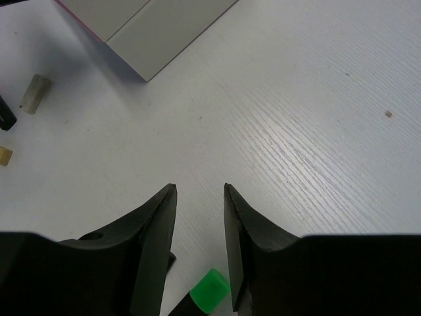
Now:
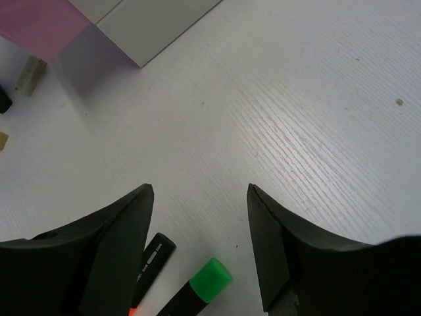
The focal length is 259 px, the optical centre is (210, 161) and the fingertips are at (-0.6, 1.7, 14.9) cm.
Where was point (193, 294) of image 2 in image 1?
[194, 305]
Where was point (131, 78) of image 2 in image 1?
[138, 92]
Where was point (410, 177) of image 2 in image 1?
[401, 186]
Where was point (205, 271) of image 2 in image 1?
[205, 282]
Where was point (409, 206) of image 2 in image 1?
[402, 214]
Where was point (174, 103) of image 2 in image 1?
[174, 118]
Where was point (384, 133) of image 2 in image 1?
[375, 144]
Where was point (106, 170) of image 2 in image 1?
[107, 183]
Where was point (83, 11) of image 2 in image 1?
[93, 31]
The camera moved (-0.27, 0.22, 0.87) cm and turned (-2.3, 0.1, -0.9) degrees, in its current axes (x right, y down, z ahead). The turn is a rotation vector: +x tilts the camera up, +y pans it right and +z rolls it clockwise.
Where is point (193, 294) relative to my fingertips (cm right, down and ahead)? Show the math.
Match in image 1: (194, 305)
Lens distortion: small
With the camera's turn undone = (194, 305) rotated by (2.3, -0.1, 0.9) degrees = (192, 291)
Disparity in y = 291 − 294 = -3 px, too small to triangulate
Depth ≈ 23.7 cm
Right of the camera = (x − centre x) × depth ÷ focal length = (193 − 210) × 23.7 ÷ 259 = -1.6 cm
Down from the camera = (y − centre y) × depth ÷ focal length = (294 − 161) × 23.7 ÷ 259 = 12.2 cm
From the fingertips = (right, down, depth) − fingertips = (-1.6, 12.2, 23.7) − (-0.6, 1.7, 14.9) = (-1.0, 10.5, 8.8) cm
Between the fingers? no
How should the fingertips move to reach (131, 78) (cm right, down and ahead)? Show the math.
Match in image 1: (138, 92)
Lens distortion: small
With the camera's turn undone = (138, 92) rotated by (2.3, -0.1, 0.9) degrees = (138, 80)
Disparity in x = 138 − 131 = 7 px, too small to triangulate
Depth ≈ 31.1 cm
Right of the camera ≈ -9.6 cm
Down from the camera ≈ -10.1 cm
From the fingertips = (right, down, depth) − fingertips = (-9.6, -10.1, 31.1) − (-0.6, 1.7, 14.9) = (-9.0, -11.8, 16.2) cm
Between the fingers? no
